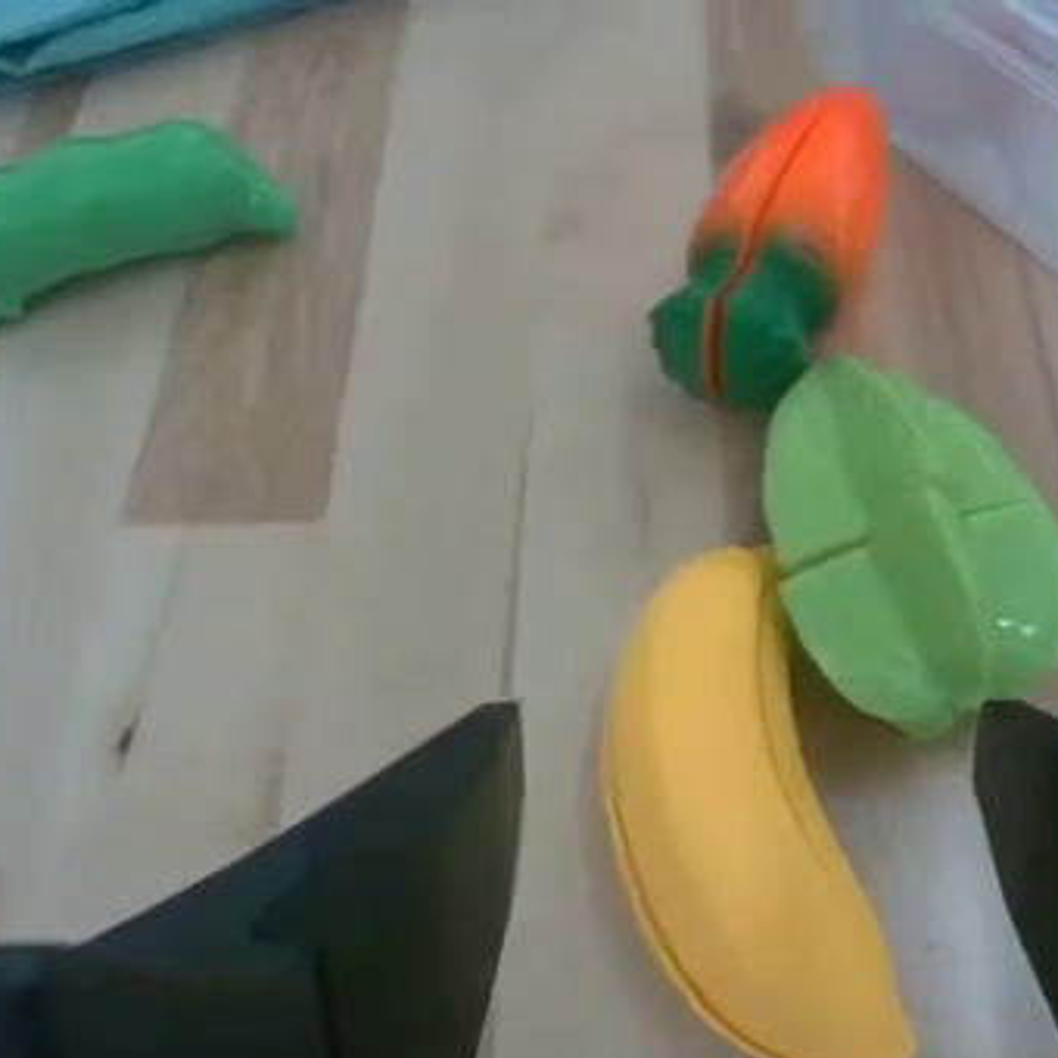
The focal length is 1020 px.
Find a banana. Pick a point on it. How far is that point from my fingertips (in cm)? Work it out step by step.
Where the fingertips would meet: at (758, 738), depth ≈ 10.9 cm
Banana: at (754, 913), depth ≈ 15.6 cm
Ahead = object depth − fingertip depth = 15.6 − 10.9 = 4.7 cm
Right of the fingertips ≈ 0.4 cm
Down from the fingertips ≈ 3.5 cm
Straight-line distance = √(ahead² + right² + down²) = √(4.7² + 0.4² + 3.5²) = 5.9 cm
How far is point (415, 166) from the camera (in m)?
0.269
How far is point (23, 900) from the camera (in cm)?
18.7
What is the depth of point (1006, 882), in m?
0.099
